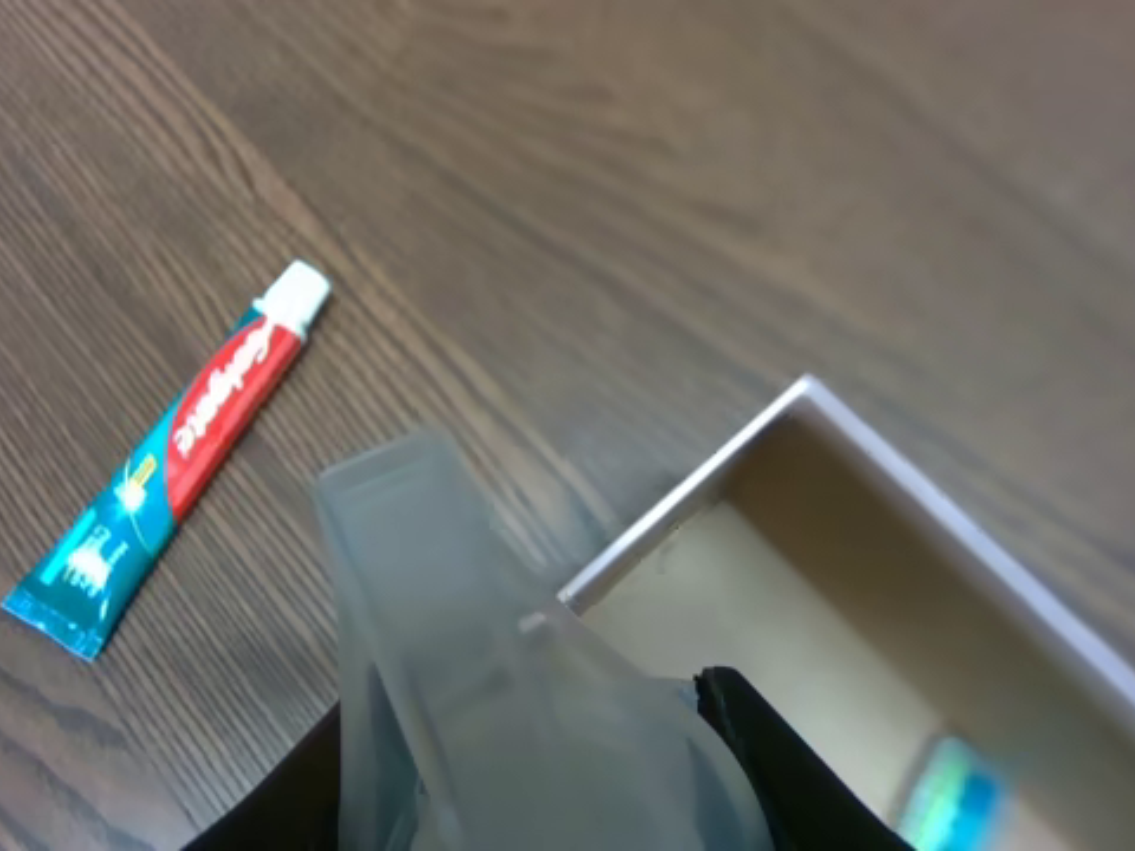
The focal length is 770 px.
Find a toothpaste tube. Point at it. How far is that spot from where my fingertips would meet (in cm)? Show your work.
Where the fingertips would meet: at (560, 699), depth: about 9.5 cm
Toothpaste tube: at (74, 594), depth: about 24.4 cm
Ahead = object depth - fingertip depth = 24.4 - 9.5 = 14.9 cm
Right of the fingertips: about -15.8 cm
Down from the fingertips: about 2.0 cm
Distance = sqrt(ahead^2 + right^2 + down^2) = sqrt(14.9^2 + (-15.8)^2 + 2.0^2) = 21.8 cm
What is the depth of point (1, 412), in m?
0.273
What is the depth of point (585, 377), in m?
0.279
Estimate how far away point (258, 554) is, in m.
0.259
